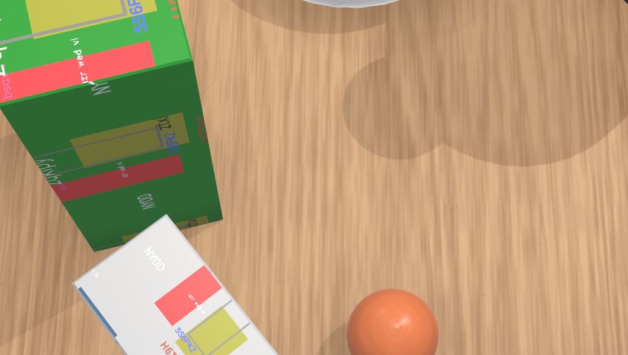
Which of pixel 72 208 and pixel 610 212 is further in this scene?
pixel 610 212

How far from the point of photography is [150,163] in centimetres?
43.6

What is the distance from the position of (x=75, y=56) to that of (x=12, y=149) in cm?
20.4

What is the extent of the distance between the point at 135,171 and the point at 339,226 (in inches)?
5.17

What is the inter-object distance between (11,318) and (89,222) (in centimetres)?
7.3

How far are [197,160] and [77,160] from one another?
55 mm

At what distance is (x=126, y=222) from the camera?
498mm

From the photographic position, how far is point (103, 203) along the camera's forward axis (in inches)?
18.27

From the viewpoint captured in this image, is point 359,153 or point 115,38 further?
point 359,153

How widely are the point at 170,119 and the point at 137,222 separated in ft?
0.381

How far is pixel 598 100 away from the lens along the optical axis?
1.842ft

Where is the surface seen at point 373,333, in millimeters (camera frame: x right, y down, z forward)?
(27, 70, 478)

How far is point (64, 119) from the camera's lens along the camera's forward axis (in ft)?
1.226

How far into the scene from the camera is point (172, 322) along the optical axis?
33.4cm

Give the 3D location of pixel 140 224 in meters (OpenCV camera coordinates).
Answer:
(-0.082, 0.022, 0.506)

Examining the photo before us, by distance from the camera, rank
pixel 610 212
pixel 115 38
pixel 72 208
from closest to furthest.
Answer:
1. pixel 115 38
2. pixel 72 208
3. pixel 610 212

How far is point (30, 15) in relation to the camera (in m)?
0.361

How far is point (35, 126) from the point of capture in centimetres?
37.2

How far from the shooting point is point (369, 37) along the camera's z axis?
0.570 meters

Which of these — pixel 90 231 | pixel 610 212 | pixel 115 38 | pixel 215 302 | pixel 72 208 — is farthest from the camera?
pixel 610 212

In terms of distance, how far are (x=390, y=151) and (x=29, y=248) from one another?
7.36 inches

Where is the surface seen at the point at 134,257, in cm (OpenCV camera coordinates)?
(-5.7, 2.6, 34.0)

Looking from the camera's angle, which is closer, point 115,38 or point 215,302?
point 215,302
